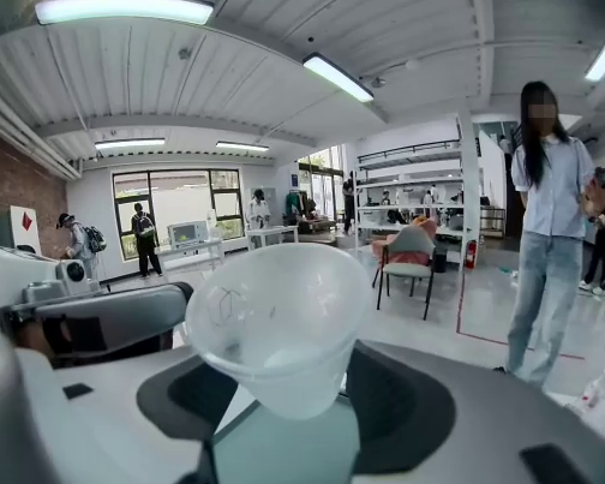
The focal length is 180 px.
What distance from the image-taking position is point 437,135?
6.38 meters

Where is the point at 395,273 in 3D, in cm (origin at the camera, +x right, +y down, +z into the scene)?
(84.1, 27.4, 153.5)

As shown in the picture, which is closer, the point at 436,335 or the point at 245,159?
the point at 436,335

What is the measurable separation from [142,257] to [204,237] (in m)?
2.81

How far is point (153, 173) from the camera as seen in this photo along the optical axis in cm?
379.8

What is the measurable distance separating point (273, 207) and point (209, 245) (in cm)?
395.1

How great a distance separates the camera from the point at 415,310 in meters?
1.62

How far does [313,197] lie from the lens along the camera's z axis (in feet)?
20.75

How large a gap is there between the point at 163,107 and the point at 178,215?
119.96 inches

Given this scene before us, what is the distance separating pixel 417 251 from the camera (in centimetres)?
180.2

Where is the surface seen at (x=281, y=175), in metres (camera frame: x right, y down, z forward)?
(-0.711, -2.305, 6.093)

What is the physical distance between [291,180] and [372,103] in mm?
3842

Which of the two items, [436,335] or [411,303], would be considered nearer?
[436,335]

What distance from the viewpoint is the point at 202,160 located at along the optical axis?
433.0 centimetres

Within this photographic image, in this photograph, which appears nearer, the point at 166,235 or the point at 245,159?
the point at 166,235

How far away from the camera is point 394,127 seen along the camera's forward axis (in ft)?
10.68

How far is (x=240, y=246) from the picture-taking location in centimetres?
555.8
